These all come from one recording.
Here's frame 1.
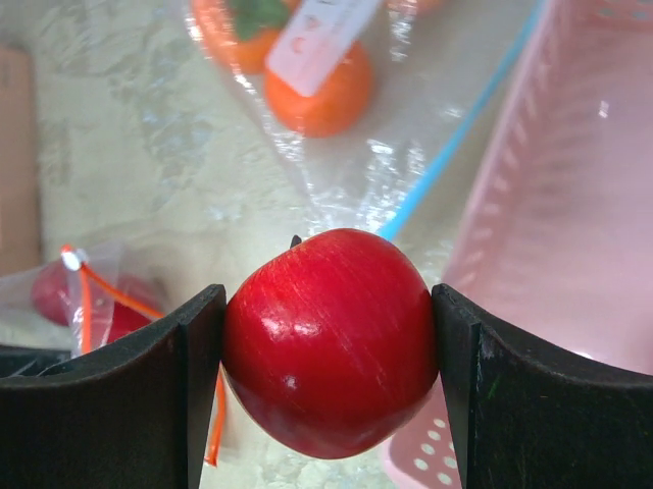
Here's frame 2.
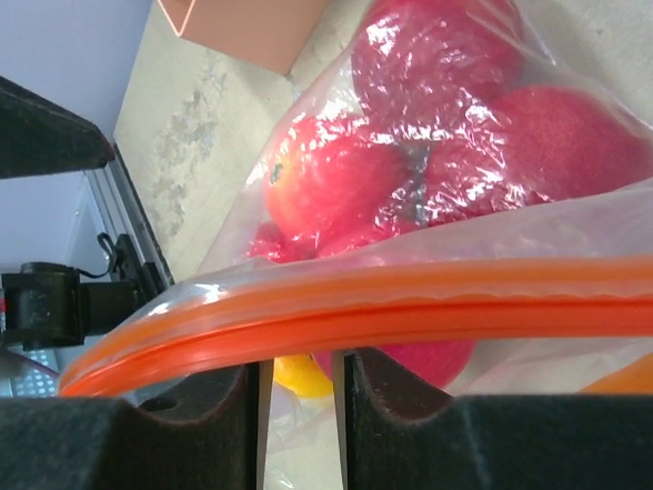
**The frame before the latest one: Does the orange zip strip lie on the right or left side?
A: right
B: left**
B

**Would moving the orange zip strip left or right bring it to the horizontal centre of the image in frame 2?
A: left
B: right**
A

